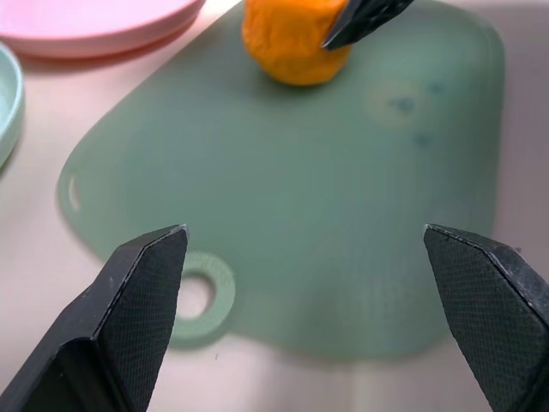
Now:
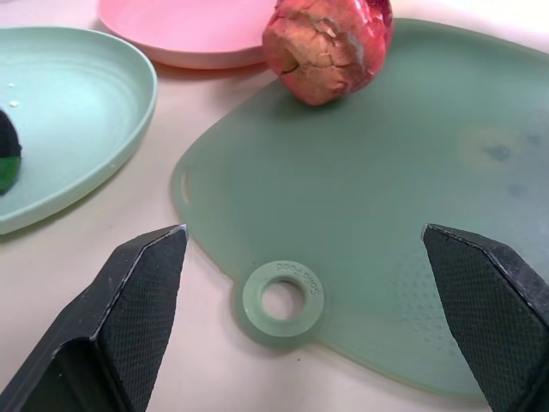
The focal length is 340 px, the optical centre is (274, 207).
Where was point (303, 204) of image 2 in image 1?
[207, 189]
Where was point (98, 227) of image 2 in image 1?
out of view
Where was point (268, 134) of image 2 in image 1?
[165, 119]
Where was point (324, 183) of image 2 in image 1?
[229, 162]
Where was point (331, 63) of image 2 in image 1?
moved
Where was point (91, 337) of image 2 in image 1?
on the gripper
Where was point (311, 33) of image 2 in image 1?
moved
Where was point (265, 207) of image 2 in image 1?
[166, 198]
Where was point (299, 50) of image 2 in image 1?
moved
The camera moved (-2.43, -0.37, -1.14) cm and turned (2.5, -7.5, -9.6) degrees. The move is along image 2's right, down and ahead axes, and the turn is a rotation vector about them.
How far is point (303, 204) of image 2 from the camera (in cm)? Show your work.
In image 1: (207, 189)
Lens distortion: small
Corrected for the turn = (207, 189) rotated by (-2.5, 7.5, 9.6) degrees = (255, 197)
Parallax in x = 255 − 303 = -48 px
Pixels from centre = 255 − 274 = -19 px
Depth = (focal length × move right − pixels from centre × move ahead) / parallax = (340 × (-2.43) − (-19) × (-1.14)) / (-48) = (-826.2 − 21.66) / (-48) = -847.86 / (-48) = 17.7 cm
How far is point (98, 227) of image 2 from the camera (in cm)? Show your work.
In image 1: out of view, so can't triangulate
Depth by eye ≈ 17.2 cm
